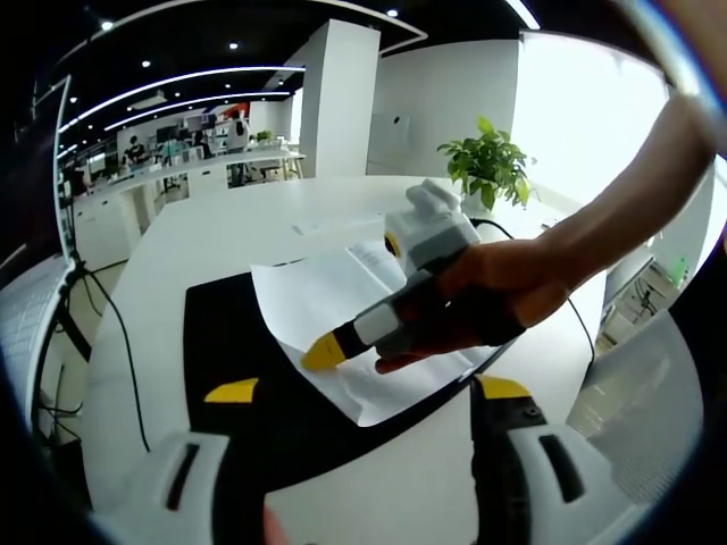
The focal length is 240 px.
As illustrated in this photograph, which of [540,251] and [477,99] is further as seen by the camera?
[477,99]

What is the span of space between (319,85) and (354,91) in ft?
1.47

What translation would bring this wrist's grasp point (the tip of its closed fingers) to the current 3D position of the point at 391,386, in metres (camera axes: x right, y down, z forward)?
(0.021, 0.054, 0.102)

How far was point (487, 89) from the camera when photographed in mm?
1844

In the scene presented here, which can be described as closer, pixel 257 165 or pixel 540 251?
pixel 540 251

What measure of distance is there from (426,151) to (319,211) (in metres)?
2.74

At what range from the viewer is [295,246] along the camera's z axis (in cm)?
45.3

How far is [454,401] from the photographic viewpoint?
0.21 meters

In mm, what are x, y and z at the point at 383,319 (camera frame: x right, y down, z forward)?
(11, 32, 162)

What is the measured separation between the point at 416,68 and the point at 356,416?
381.9 centimetres

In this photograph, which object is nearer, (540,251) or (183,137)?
(540,251)

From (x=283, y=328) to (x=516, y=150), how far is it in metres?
0.96

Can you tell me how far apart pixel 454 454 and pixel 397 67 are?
415.2 cm

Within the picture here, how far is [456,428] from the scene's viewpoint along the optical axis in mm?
181

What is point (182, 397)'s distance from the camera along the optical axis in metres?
0.17

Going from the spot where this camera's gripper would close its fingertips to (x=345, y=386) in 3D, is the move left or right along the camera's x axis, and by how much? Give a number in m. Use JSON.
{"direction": "left", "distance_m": 0.024}

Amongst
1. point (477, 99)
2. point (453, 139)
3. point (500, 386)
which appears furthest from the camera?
point (453, 139)

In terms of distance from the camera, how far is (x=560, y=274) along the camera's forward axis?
0.408 feet

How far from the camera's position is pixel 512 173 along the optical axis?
71.8cm

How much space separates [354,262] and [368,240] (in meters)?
0.12

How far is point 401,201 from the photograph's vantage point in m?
0.81

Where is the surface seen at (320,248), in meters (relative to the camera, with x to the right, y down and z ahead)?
(-0.089, -0.047, 0.458)

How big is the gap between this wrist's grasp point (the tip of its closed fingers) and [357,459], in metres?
0.10

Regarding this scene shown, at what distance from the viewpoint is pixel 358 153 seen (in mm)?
2868

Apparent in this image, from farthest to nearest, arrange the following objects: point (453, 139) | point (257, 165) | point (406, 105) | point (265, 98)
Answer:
point (265, 98) > point (257, 165) > point (406, 105) > point (453, 139)

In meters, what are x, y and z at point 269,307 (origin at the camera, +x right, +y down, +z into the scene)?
(-0.130, 0.047, 0.302)

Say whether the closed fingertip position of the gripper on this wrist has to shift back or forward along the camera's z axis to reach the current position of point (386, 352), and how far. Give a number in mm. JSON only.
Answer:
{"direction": "forward", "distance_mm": 60}
